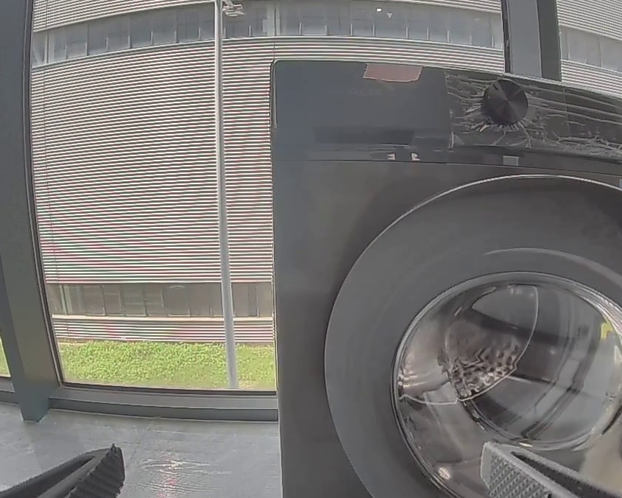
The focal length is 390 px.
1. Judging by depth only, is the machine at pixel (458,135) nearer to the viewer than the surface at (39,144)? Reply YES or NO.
YES
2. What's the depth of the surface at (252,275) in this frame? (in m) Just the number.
1.073
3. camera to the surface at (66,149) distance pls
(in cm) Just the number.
99.0
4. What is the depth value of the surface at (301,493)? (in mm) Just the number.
541
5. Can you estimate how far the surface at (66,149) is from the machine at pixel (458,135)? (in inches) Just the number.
41.8
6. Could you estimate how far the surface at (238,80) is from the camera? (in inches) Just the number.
38.4
